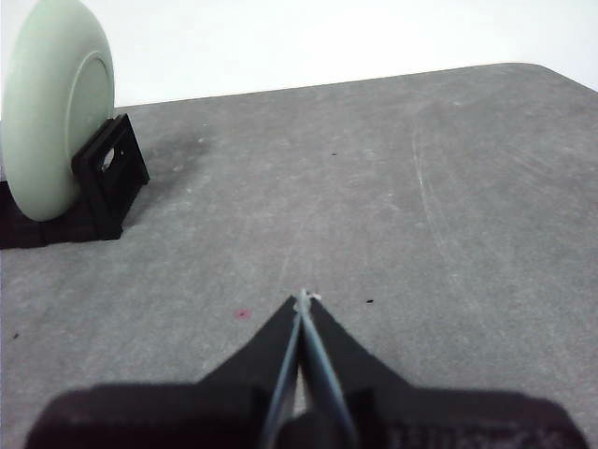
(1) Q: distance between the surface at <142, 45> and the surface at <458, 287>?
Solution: 60.9 cm
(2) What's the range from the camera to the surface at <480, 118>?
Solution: 52.9 cm
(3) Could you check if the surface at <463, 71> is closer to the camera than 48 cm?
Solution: No
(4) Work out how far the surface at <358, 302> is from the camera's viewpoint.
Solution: 28.9 cm
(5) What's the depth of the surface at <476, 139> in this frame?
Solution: 48.1 cm
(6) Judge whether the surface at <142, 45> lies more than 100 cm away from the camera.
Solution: No
